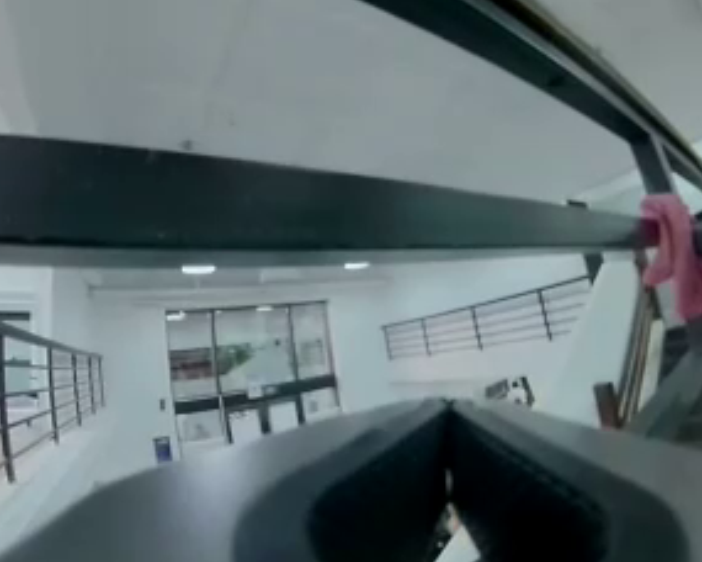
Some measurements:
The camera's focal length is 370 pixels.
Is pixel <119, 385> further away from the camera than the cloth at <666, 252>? Yes
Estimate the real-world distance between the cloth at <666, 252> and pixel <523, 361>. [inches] 220.6 inches
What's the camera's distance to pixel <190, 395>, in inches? 256.3 inches
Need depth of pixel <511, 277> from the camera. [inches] 220.2 inches
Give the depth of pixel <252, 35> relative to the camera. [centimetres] 245.5 centimetres
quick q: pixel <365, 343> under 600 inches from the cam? Yes
